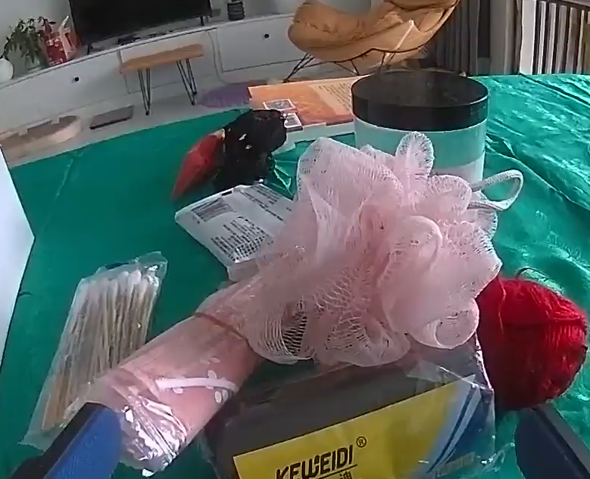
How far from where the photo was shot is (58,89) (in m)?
2.51

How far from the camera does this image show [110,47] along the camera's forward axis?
253.6 centimetres

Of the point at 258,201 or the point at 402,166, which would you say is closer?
the point at 402,166

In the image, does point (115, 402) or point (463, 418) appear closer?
point (115, 402)

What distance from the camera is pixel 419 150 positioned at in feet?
0.61

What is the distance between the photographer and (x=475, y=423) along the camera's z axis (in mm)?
159

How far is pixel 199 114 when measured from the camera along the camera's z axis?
2.35 m

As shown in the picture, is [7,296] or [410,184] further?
[7,296]

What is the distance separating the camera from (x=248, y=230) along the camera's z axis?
31.9cm

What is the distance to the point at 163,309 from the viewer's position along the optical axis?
1.004ft

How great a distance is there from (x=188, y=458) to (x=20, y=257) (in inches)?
9.58

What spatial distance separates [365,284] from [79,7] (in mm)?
3016

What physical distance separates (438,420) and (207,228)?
0.23 metres

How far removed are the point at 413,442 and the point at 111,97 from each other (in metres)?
2.88

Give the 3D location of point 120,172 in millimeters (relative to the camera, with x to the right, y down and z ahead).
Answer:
(-202, -79, 514)

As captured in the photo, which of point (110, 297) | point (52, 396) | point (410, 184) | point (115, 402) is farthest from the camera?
point (110, 297)

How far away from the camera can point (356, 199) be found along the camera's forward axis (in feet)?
0.58

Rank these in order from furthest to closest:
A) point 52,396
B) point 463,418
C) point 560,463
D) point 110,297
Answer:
point 110,297, point 52,396, point 463,418, point 560,463

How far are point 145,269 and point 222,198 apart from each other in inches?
3.49

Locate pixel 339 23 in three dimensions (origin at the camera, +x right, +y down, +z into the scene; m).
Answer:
(0.211, -1.078, 2.136)

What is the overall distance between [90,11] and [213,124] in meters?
2.52

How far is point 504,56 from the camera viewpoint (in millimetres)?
2322

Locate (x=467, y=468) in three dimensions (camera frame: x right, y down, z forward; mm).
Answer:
(72, 95, 168)
